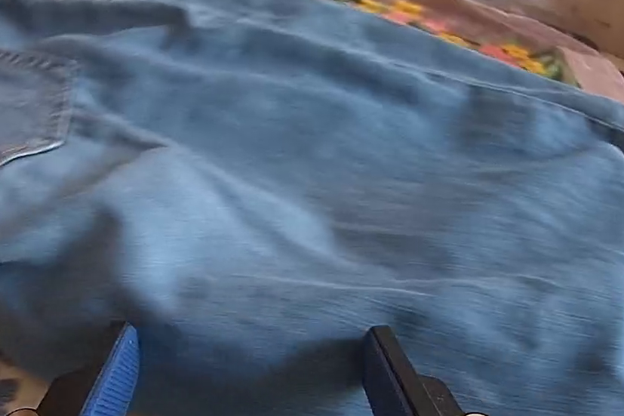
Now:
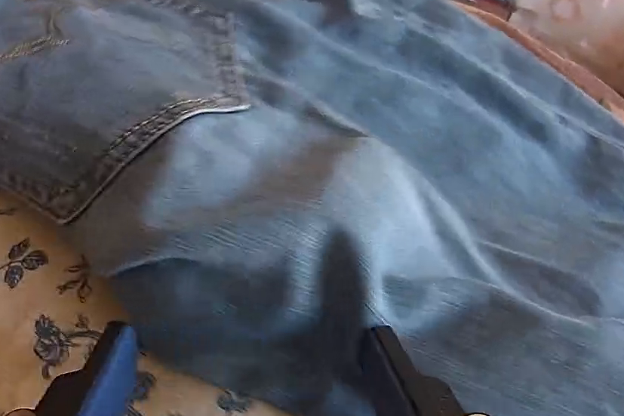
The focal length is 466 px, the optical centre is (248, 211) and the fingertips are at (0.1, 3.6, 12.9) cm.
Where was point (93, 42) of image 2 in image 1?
out of view
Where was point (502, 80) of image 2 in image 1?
[360, 54]
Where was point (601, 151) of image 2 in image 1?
[484, 99]
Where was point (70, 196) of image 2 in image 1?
out of view
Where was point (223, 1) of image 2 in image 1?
[66, 50]
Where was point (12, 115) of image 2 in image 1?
out of view
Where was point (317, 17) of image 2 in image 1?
[161, 40]
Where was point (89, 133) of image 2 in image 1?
out of view
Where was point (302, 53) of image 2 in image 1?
[134, 81]
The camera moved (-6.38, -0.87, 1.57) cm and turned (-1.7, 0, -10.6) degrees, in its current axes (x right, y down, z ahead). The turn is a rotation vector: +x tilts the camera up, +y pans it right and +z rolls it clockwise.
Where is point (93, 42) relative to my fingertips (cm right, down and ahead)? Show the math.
Same point in image 1: out of view, so can't triangulate
Estimated depth ≈ 16.1 cm
Right of the camera ≈ -5.9 cm
Down from the camera ≈ -6.4 cm
Offset = (right, down, depth) - fingertips = (-5.9, -6.4, 16.1) - (0.1, 3.6, 12.9) = (-6.0, -10.0, 3.2) cm
Is that point where the fingertips would close? no
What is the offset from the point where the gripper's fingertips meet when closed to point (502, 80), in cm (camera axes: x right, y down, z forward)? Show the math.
Same point in image 1: (360, 54)
Lens distortion: too large to triangulate
Estimated depth ≈ 22.1 cm
Right of the camera ≈ 14.0 cm
Down from the camera ≈ -7.2 cm
Offset = (right, down, depth) - fingertips = (14.0, -7.2, 22.1) - (0.1, 3.6, 12.9) = (13.9, -10.8, 9.2) cm
Is that point where the fingertips would close? no
